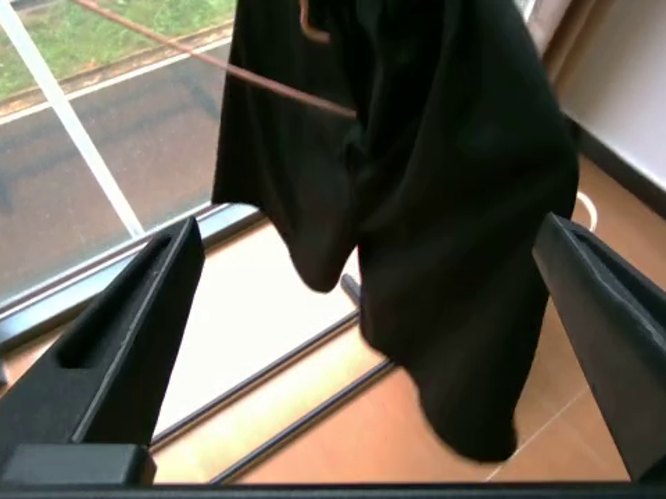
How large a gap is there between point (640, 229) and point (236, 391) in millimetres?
1513

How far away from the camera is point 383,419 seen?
3.956ft

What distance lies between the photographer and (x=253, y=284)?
1323 mm

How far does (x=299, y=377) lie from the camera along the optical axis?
1.22 m

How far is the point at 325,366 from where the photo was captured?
1242mm

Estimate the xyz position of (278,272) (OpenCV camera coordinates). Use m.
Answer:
(-0.165, 0.068, 1.354)

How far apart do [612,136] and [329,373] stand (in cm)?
128.3

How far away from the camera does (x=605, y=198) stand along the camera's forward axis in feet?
5.56

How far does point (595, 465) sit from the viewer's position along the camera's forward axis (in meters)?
1.24

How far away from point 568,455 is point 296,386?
78.4 cm

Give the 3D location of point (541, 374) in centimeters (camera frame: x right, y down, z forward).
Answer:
(62.3, 37.6, 133.6)

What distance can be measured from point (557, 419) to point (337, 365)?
658 mm

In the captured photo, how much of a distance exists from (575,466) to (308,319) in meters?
0.84

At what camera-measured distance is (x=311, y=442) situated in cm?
115.1

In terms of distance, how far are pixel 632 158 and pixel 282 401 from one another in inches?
56.01

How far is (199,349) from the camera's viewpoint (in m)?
1.21

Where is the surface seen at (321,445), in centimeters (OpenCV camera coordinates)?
(-3.1, 50.3, 115.2)

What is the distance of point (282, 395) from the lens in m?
1.19
